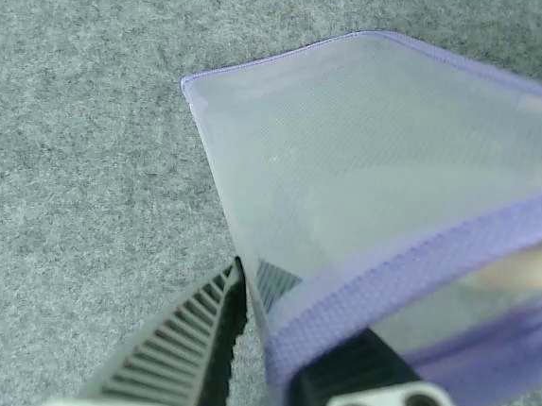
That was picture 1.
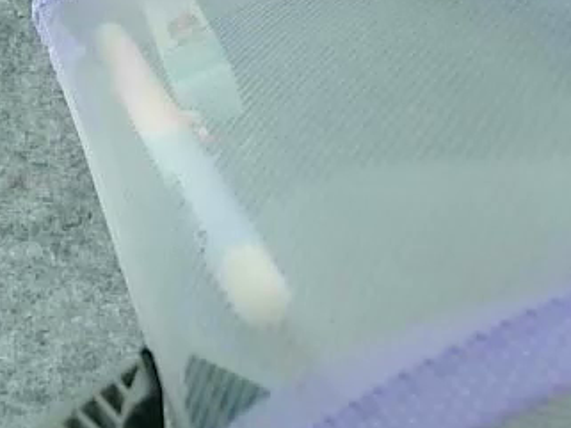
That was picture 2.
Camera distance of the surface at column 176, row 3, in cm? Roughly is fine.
24
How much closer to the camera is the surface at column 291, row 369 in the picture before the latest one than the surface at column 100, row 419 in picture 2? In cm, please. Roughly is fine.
2
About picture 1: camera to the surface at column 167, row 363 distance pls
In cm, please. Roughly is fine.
9
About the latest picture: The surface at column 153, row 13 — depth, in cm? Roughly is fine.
23
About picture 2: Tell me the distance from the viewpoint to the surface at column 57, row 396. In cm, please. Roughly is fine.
25
